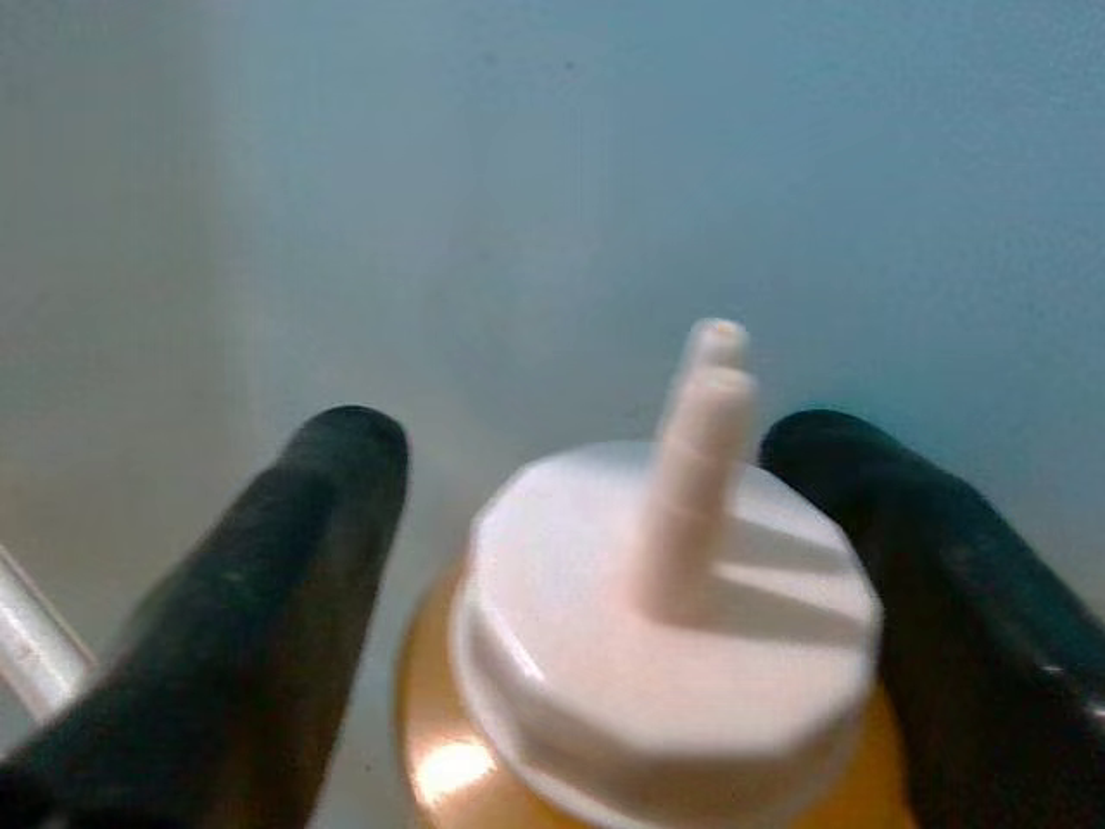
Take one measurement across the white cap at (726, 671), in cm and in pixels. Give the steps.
Real span ≈ 3.9 cm
Opposite edges: (552, 458), (823, 789)
Span in the image = sqrt((823 - 552)^2 + (789 - 458)^2) = 428 px
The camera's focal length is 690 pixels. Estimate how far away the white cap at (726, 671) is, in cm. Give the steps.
Distance from the camera = focal length * real span / span in the image = 690 * 3.9 / 428 = 6.3 cm
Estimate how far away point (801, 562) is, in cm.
6.5
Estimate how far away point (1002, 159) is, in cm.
8.1
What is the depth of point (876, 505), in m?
0.077
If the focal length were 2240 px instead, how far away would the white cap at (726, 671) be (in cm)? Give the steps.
Distance from the camera = focal length * real span / span in the image = 2240 * 3.9 / 428 = 20.4 cm
